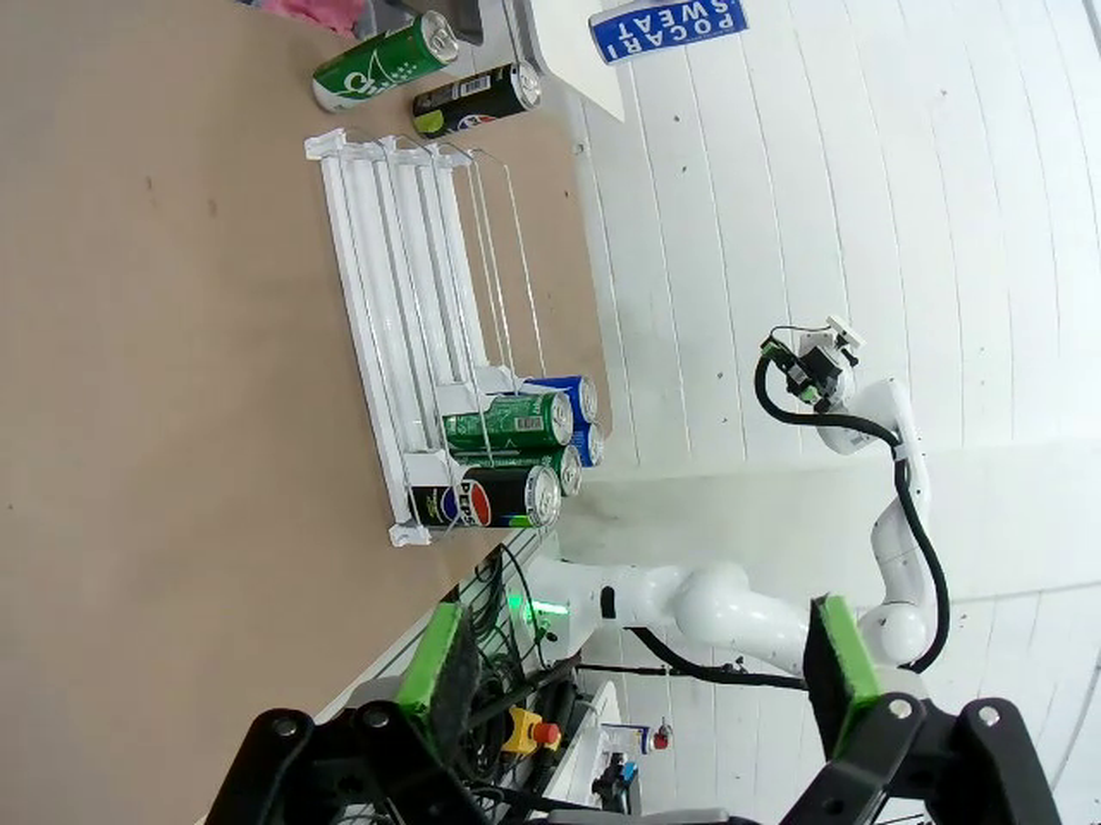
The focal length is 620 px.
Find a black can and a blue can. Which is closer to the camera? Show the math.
Black can: pixel (518, 497), depth ≈ 52.3 cm
Blue can: pixel (578, 387), depth ≈ 64.6 cm
Compare the depths: 52.3 < 64.6
Closer to the camera: black can
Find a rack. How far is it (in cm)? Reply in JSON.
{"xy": [391, 188], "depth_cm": 57.5}
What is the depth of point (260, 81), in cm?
42.2
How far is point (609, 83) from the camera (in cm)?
140.5
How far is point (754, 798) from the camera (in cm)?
218.3
